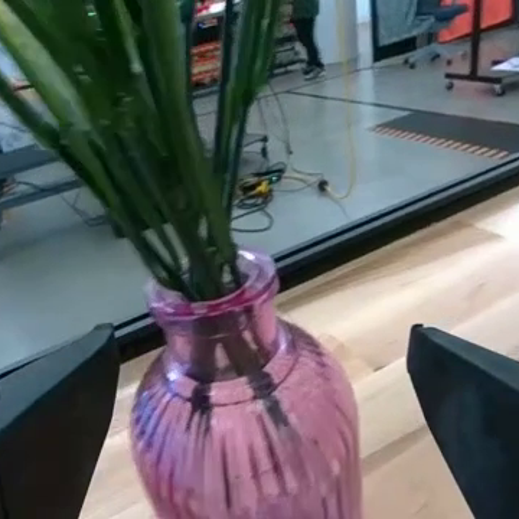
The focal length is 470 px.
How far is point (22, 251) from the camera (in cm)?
268.0
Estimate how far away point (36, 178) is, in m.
2.990
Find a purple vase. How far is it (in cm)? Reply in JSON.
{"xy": [244, 413], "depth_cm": 10.3}
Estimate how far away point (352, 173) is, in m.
2.754
